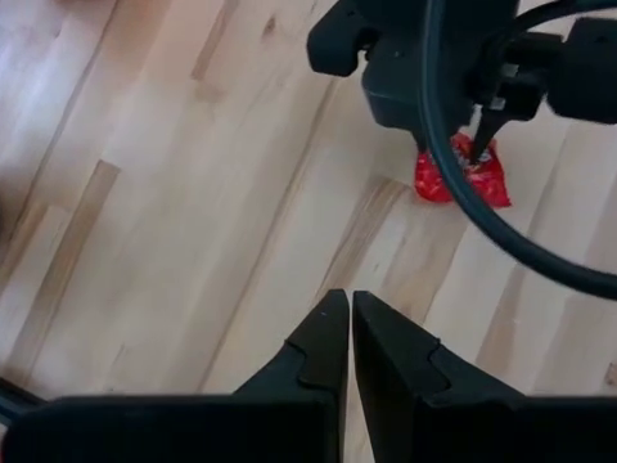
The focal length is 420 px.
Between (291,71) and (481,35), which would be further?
(291,71)

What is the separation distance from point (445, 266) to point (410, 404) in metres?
0.280

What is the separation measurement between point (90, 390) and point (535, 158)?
0.408 m

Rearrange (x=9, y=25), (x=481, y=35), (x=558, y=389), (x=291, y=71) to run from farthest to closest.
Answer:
1. (x=9, y=25)
2. (x=291, y=71)
3. (x=558, y=389)
4. (x=481, y=35)

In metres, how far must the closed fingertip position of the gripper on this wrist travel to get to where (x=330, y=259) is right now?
0.225

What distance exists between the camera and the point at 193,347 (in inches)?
13.33

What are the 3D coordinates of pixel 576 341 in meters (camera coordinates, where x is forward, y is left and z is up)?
(0.310, -0.203, -0.083)

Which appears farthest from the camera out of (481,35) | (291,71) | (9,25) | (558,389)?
(9,25)

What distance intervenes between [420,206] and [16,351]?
1.186ft

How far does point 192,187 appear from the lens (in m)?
0.352

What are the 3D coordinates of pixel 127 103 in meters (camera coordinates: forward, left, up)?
(0.366, 0.158, 0.112)

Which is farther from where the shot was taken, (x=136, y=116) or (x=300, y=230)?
(x=136, y=116)

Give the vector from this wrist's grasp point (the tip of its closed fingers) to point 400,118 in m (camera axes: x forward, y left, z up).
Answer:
(0.099, -0.035, 0.076)

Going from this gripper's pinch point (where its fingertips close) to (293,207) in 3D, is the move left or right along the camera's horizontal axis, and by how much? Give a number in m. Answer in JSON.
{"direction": "left", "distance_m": 0.023}

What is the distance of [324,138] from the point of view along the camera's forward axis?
34.5 cm

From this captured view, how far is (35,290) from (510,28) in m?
0.396

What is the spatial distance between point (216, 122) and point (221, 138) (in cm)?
1.5

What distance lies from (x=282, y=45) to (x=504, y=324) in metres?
0.291

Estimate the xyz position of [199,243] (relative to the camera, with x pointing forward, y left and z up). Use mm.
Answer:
(347, 90, -10)

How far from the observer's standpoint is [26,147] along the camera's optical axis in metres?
0.371

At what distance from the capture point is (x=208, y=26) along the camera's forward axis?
0.366m

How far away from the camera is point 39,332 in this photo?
0.353 meters

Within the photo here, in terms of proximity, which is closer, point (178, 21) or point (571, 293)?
point (571, 293)

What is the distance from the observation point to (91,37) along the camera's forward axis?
1.232ft

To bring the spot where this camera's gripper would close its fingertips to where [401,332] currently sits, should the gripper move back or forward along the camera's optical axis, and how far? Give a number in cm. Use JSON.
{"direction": "back", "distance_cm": 3.0}

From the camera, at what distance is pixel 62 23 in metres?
0.380

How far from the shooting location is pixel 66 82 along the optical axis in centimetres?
37.4
